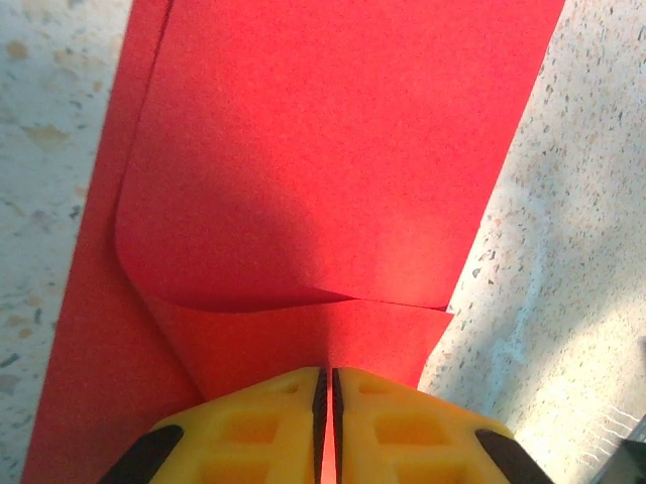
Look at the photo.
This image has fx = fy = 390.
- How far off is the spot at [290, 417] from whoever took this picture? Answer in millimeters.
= 66
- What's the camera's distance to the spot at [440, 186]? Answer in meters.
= 0.100
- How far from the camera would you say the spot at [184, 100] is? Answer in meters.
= 0.058
